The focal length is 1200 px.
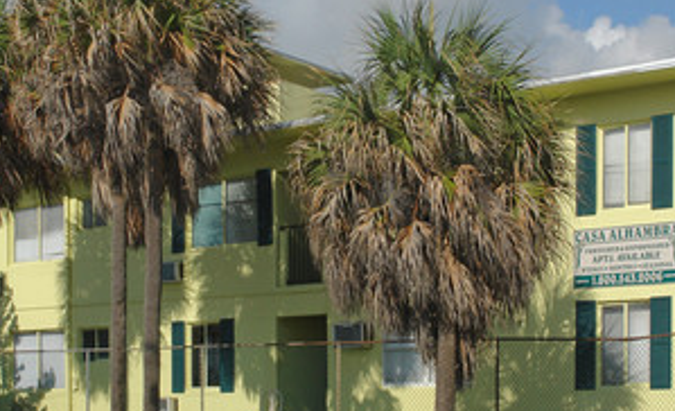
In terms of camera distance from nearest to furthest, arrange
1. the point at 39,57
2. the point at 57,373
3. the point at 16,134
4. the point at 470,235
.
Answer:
the point at 470,235 < the point at 39,57 < the point at 16,134 < the point at 57,373

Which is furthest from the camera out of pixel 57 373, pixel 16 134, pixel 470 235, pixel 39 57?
pixel 57 373

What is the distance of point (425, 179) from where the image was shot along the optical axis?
13.9m

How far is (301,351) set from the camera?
23.0m

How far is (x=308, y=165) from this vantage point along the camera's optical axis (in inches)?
614

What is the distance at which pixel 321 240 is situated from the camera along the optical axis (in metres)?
14.7

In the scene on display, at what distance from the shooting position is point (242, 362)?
74.6 feet

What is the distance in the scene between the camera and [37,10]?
16.8 m

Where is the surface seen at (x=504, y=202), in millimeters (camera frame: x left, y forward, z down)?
(-1984, 14213, -42)

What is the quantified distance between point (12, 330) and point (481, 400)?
38.3 feet

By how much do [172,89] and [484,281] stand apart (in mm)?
4883

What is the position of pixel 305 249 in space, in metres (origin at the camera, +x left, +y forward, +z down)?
(0.58, 22.10, 0.81)

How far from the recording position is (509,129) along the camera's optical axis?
1445 centimetres

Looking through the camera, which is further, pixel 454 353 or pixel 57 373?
pixel 57 373

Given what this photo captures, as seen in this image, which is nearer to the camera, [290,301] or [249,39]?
[249,39]

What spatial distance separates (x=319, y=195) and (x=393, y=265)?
1526 millimetres

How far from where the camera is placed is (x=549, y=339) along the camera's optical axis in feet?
58.5

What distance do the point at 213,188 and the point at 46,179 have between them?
3.63 m

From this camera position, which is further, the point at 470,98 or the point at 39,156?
the point at 39,156

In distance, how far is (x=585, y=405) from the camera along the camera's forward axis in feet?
60.8

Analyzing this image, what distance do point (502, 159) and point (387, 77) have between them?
171cm

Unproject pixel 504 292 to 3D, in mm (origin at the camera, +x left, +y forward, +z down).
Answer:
(-1975, 14185, 1025)

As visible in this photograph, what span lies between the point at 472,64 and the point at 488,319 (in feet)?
10.0
